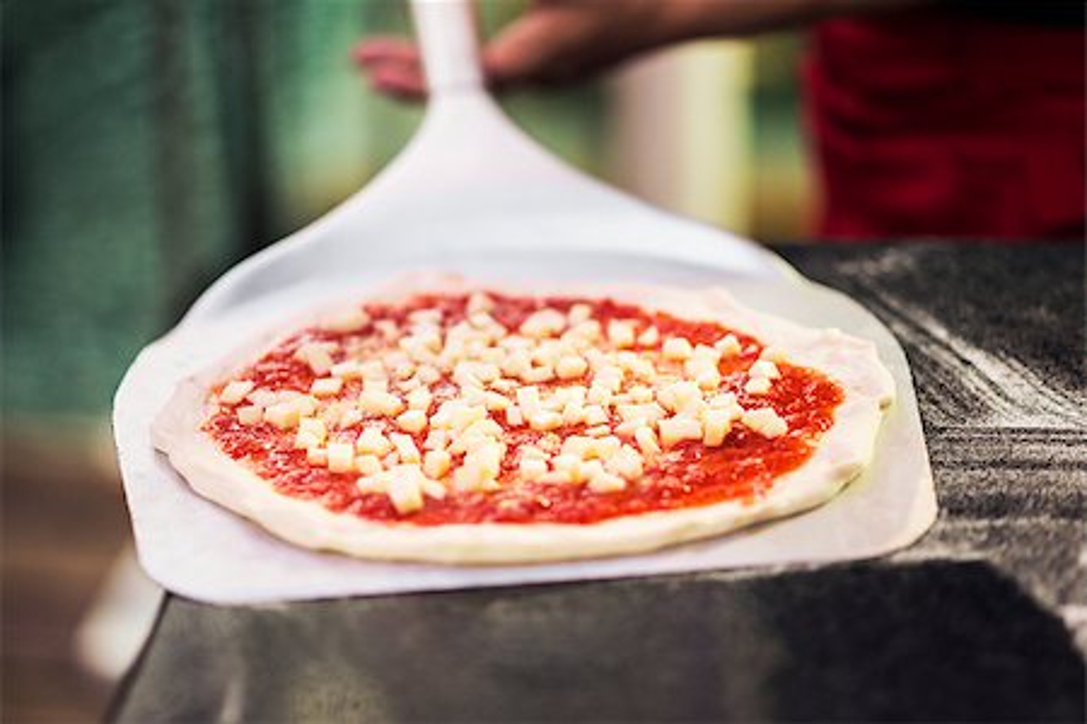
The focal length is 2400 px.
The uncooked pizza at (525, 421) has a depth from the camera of 104.6 cm.
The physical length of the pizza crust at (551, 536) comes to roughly 28.6 cm.
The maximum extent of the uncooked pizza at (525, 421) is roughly 31.9 cm.
